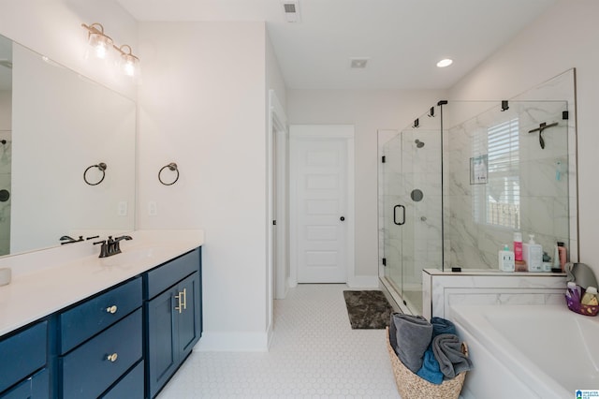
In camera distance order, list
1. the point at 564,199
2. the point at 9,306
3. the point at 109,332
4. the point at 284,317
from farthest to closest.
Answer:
the point at 284,317
the point at 564,199
the point at 109,332
the point at 9,306

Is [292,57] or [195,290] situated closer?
[195,290]

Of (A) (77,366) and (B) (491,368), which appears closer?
(A) (77,366)

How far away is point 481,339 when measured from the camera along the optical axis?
1.42m

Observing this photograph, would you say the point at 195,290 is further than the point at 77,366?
Yes

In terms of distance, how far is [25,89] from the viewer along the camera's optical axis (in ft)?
4.28

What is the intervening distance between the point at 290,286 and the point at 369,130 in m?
2.34

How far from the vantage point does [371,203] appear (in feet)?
11.1

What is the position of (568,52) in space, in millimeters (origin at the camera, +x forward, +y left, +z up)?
(1767, -1884, 1025)

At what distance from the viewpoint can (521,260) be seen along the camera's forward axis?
185 cm

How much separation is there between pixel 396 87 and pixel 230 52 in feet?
7.41

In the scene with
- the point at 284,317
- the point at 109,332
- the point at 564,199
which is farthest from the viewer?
the point at 284,317

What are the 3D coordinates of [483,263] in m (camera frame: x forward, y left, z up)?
(2.11, -1.53, -0.53)

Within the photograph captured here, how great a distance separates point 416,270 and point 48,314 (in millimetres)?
2566

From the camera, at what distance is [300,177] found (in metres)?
3.51

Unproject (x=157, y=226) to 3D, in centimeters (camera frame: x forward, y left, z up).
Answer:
(204, 115, -22)

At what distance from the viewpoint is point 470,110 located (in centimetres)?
261

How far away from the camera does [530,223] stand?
2.04m

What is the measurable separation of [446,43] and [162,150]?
2.72 m

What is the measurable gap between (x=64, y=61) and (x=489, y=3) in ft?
9.49

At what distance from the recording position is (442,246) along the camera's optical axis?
6.54ft

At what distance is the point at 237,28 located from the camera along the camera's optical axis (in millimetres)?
2025

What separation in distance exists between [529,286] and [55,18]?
344 cm
